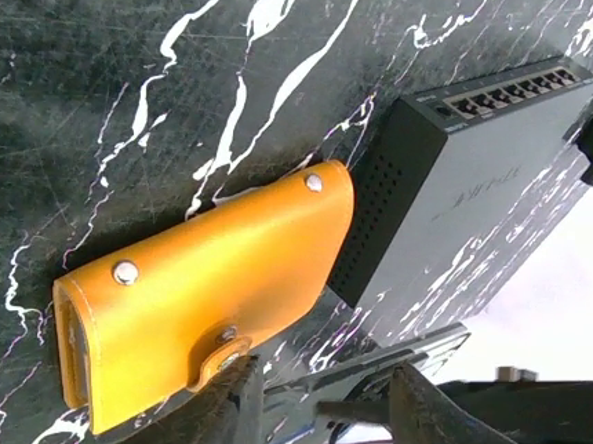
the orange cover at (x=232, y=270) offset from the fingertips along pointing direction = 5 cm
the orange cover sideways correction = 3 cm left
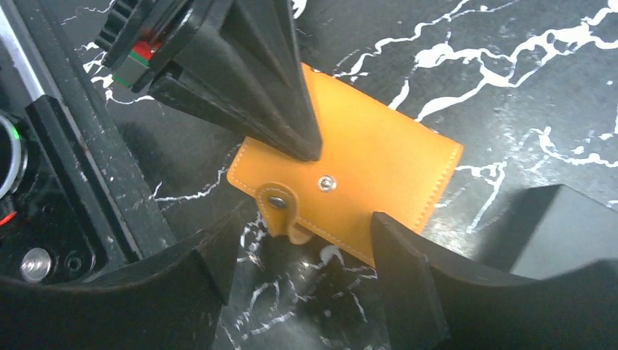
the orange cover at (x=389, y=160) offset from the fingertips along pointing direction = 3 cm
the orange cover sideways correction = 4 cm right
